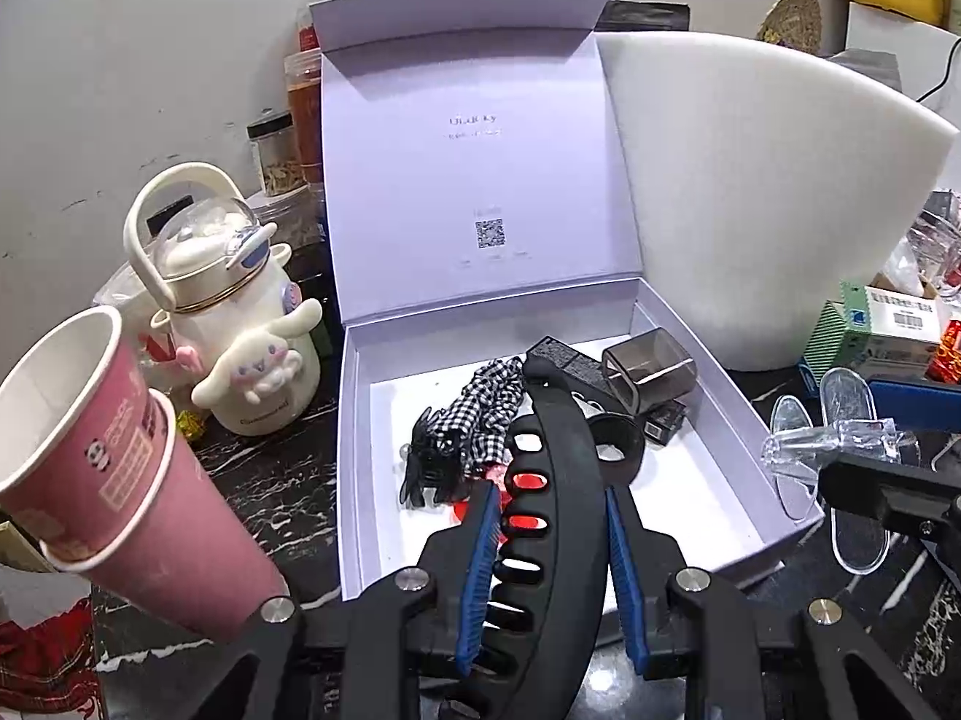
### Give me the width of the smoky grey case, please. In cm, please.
roughly 5.3 cm

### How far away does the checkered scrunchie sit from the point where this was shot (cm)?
roughly 26.9 cm

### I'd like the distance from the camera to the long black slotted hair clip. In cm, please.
roughly 10.0 cm

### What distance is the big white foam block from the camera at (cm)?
roughly 25.4 cm

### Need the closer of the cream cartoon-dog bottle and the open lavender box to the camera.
the cream cartoon-dog bottle

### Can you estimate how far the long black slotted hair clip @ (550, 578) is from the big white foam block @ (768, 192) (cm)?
roughly 27.5 cm

